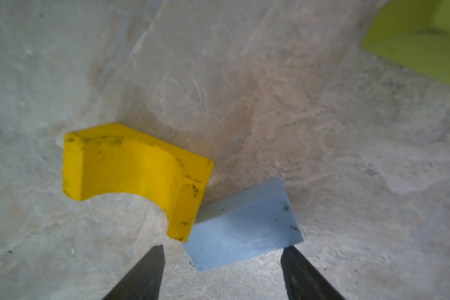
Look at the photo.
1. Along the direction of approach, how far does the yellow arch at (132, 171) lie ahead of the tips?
1.4 cm
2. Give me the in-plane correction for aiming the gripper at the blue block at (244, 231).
1.1 cm to the right and 1.5 cm up
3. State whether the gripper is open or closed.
The gripper is open.
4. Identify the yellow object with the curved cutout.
It is an arch-shaped block.
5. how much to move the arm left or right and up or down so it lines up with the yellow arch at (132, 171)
4.4 cm to the left and 4.1 cm up
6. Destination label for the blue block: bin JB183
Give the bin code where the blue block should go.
The blue block should go in bin JB183.
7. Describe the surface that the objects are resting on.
A grey, marbled, stone-like surface.
